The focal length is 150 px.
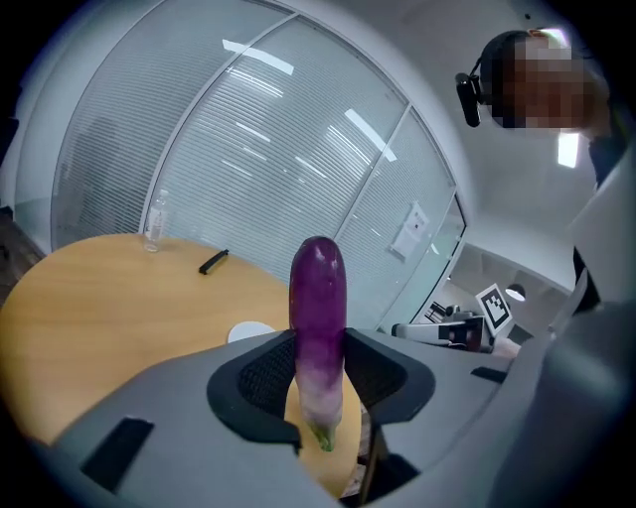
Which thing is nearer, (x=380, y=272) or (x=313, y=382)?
(x=313, y=382)

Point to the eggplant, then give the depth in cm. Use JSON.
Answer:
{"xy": [318, 308], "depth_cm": 11.1}

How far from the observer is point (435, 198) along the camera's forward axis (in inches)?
48.96

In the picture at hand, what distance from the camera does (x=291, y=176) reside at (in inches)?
29.89

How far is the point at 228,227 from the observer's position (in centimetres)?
72.9

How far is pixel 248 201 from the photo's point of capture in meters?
0.725

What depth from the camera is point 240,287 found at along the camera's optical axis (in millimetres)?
550

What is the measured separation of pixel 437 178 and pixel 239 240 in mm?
1814

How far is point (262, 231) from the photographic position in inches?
31.82

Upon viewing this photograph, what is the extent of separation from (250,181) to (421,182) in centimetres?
136.6

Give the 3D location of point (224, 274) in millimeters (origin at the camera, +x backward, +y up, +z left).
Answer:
(-560, -79, 386)

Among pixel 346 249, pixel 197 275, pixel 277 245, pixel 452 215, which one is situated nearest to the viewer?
pixel 197 275

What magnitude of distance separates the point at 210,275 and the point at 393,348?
2.045 ft

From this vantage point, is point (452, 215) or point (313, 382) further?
point (452, 215)

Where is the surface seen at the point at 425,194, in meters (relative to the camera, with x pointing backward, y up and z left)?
(-1.172, 0.564, -1.006)

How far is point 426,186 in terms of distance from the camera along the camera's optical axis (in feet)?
3.757

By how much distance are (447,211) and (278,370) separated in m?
2.133

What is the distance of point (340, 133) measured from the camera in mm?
758
